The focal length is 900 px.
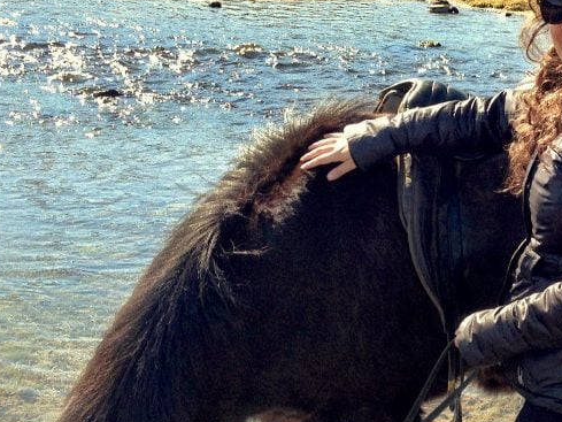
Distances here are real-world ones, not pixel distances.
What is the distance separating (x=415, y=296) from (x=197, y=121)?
8931mm

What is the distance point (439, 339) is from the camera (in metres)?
3.15

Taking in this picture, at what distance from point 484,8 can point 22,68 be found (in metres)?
9.98

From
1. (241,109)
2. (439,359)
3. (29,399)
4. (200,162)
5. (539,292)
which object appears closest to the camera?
(539,292)

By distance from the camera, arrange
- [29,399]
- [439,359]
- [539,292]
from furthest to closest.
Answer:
[29,399], [439,359], [539,292]

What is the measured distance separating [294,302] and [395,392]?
54 centimetres

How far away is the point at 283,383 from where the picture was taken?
301 centimetres

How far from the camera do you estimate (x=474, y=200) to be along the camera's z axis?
3.04 meters

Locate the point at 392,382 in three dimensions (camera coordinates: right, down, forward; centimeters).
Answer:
(39, 60, 313)

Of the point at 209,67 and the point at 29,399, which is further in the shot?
the point at 209,67

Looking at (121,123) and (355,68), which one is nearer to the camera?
(121,123)

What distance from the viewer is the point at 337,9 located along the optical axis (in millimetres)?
19102

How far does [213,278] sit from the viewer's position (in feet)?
9.43

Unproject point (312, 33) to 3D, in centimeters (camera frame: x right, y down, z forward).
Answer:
(58, -316, 1660)

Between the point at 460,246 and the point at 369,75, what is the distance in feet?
35.3

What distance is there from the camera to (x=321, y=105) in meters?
3.46

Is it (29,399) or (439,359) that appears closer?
(439,359)

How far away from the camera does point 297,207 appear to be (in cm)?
301

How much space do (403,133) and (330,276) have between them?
20.7 inches

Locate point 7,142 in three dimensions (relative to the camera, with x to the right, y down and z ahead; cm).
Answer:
(-310, -77, 1091)

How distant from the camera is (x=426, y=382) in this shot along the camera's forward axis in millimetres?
2962

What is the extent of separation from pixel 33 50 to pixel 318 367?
1298cm

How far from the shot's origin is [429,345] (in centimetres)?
314
